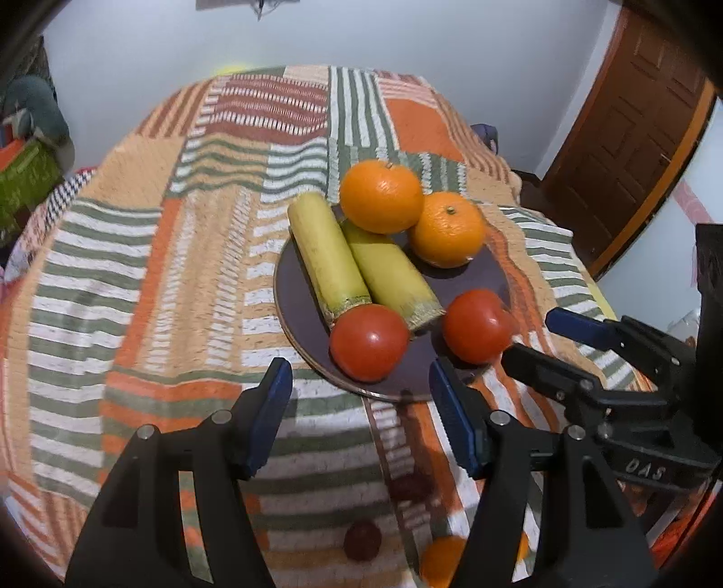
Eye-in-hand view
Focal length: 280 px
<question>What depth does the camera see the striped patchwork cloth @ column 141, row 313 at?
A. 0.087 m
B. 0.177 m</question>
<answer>B</answer>
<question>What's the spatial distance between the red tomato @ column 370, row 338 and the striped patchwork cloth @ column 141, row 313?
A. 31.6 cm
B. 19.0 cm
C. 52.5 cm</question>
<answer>B</answer>
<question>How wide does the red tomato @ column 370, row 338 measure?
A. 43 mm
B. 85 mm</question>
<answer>A</answer>
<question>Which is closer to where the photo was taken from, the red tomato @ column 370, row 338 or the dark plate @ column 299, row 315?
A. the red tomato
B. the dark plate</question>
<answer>A</answer>
